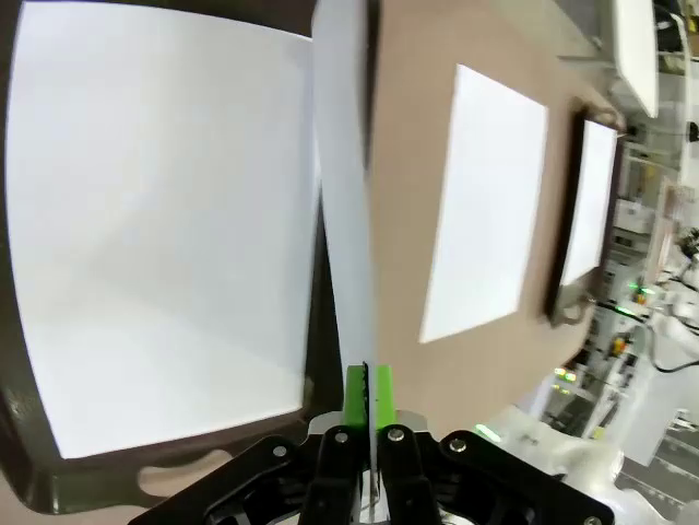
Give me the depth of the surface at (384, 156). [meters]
0.322 meters

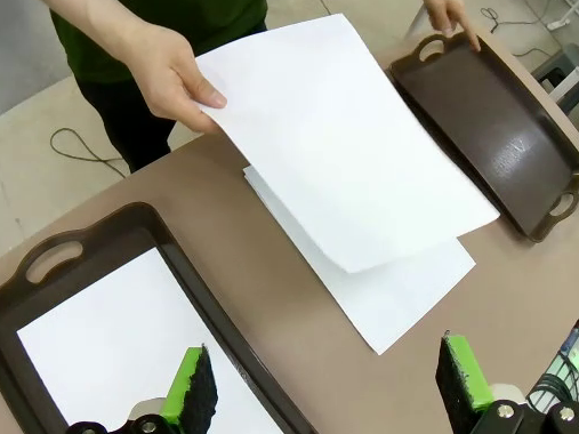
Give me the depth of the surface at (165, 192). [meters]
0.525 meters

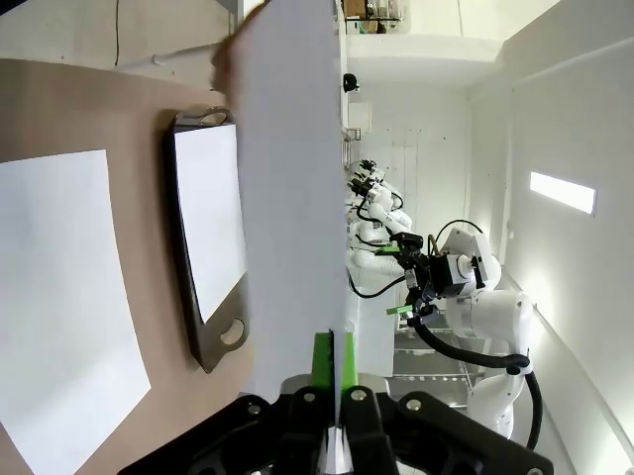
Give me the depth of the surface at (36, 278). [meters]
0.238 meters

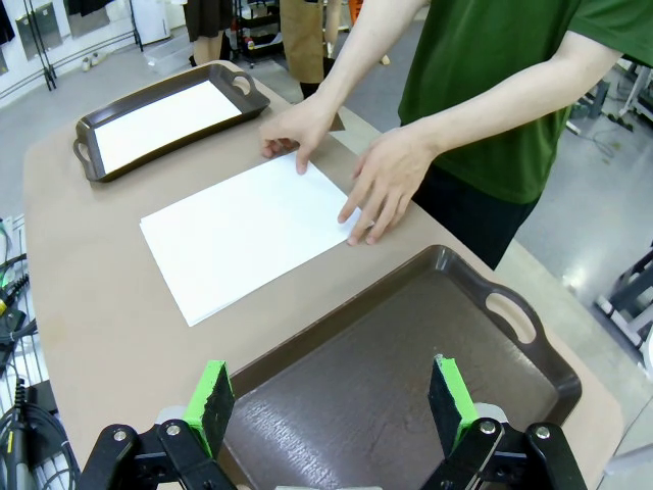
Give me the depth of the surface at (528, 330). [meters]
0.424 meters

